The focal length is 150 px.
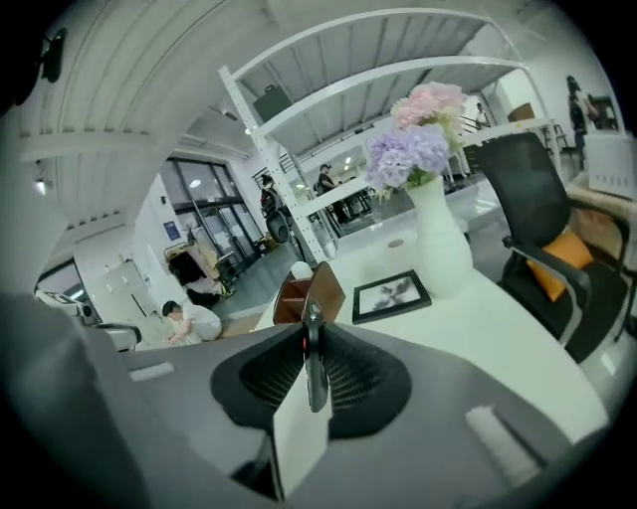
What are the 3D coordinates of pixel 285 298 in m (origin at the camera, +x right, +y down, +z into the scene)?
(-0.070, 0.119, 0.343)

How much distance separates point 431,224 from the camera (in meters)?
0.197

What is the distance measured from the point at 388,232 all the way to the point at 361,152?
17.713 ft

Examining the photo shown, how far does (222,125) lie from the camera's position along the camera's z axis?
3407mm

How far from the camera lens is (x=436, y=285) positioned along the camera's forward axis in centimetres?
22.0

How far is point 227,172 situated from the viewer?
16.864ft

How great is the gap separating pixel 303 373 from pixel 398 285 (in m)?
0.264

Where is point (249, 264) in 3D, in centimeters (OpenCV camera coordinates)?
(-214.6, 53.3, 470.4)

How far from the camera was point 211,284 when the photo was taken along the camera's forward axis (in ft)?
9.675

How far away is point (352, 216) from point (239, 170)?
4.877m

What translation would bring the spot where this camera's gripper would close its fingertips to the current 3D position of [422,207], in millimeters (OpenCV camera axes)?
(169, -116, 89)

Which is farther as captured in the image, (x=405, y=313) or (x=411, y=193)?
(x=405, y=313)

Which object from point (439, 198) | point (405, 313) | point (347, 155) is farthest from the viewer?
point (347, 155)

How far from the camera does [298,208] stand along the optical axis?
66.1 centimetres

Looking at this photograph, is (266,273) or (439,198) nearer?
(439,198)

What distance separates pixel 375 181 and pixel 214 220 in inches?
203.70

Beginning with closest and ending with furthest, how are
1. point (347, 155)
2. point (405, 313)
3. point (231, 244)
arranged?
point (405, 313)
point (231, 244)
point (347, 155)

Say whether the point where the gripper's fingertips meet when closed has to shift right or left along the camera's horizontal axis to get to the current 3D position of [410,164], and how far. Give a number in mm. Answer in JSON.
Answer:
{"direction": "right", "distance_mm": 114}

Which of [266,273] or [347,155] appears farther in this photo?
[347,155]

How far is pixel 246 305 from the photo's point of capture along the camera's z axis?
2.013 meters

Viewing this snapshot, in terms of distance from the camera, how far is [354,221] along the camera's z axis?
3457mm

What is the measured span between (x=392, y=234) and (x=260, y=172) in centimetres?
639.7

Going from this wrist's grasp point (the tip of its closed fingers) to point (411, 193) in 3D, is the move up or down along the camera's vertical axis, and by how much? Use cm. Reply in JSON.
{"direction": "up", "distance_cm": 13.5}

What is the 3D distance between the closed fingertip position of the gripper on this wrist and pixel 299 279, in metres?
0.251

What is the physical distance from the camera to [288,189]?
2.095ft

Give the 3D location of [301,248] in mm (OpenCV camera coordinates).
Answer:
(-209, -11, 2288)

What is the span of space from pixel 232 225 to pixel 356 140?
17.347 ft
